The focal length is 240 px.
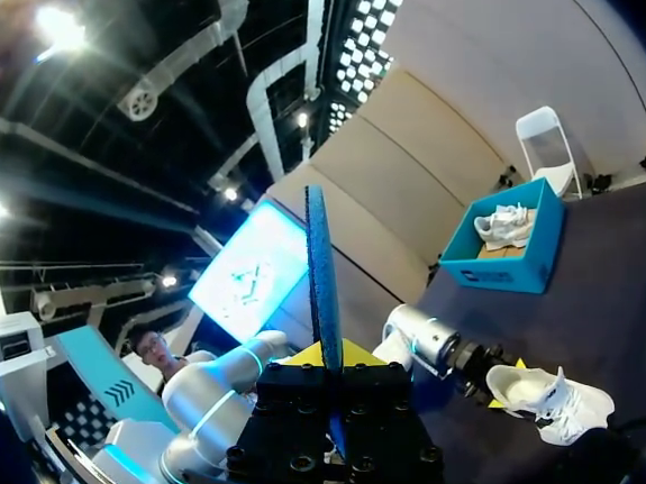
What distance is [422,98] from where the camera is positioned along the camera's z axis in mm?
2183

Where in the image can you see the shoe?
(549,399)

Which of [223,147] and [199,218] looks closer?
[223,147]

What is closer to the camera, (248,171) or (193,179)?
(193,179)

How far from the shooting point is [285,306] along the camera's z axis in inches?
84.46

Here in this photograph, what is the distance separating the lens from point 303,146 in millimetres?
6406

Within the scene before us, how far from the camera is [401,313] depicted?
0.563m

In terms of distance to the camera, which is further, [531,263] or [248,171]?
[248,171]

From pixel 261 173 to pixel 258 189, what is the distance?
1.473 ft

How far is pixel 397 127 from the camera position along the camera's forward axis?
2.331 metres

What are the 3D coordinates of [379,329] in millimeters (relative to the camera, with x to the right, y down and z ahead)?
(512, 802, 2025)

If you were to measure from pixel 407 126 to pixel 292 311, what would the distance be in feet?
7.574

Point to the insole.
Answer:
(321,270)

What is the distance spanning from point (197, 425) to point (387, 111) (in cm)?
285.9

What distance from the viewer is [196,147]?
4.329 meters

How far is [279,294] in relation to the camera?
5.967ft

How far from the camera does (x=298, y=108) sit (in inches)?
216.91

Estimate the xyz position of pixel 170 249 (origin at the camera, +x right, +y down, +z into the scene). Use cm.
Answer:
(-406.2, 15.7, 534.8)

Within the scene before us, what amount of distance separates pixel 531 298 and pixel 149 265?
680.9 cm
